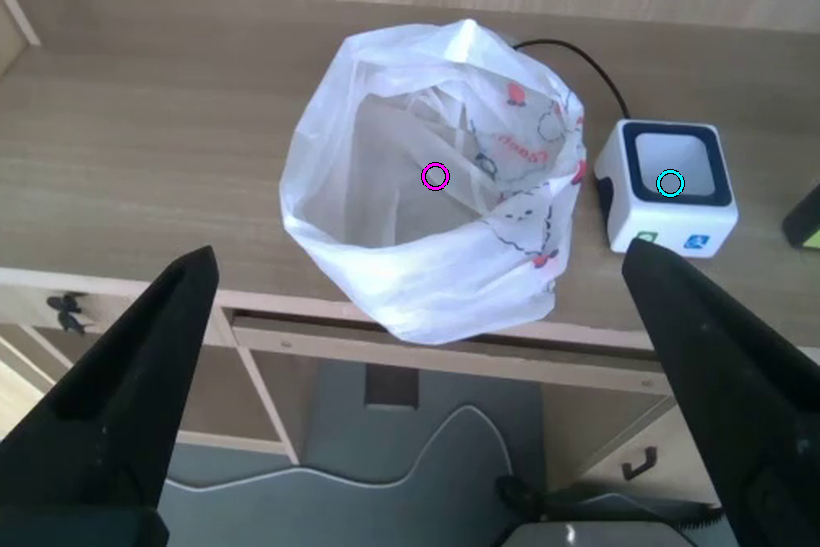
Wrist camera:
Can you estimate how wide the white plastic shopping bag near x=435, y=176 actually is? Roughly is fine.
Approximately 0.25 m
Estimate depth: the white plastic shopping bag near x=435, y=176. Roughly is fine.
Approximately 0.53 m
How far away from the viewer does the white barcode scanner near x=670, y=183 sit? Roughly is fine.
Approximately 0.47 m
